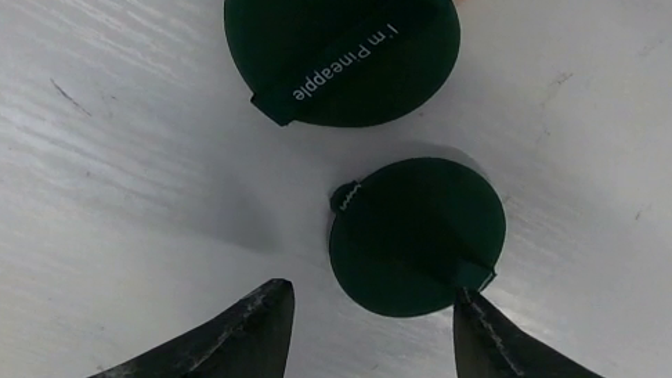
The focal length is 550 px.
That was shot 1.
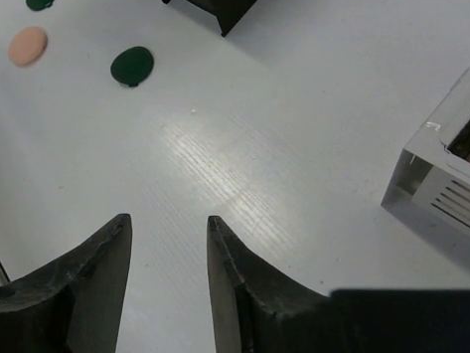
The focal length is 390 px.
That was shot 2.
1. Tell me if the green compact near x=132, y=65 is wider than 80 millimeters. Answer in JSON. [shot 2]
{"result": false}
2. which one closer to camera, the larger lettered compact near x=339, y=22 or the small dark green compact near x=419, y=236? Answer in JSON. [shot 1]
{"result": "larger lettered compact"}
